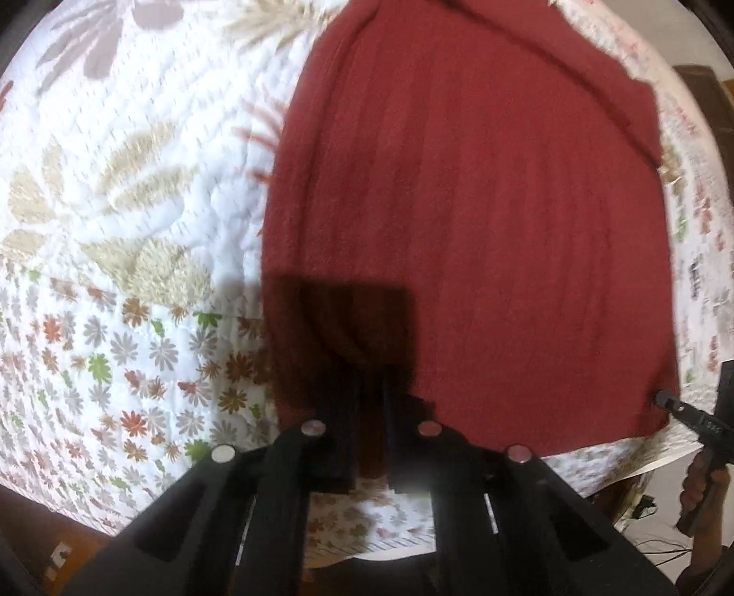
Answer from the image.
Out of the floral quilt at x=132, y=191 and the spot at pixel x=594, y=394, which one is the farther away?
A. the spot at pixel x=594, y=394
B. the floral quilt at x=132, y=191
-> A
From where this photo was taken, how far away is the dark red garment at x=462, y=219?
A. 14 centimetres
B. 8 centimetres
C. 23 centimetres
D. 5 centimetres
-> A
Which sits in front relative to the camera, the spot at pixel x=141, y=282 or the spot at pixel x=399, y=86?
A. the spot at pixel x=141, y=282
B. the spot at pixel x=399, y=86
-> A
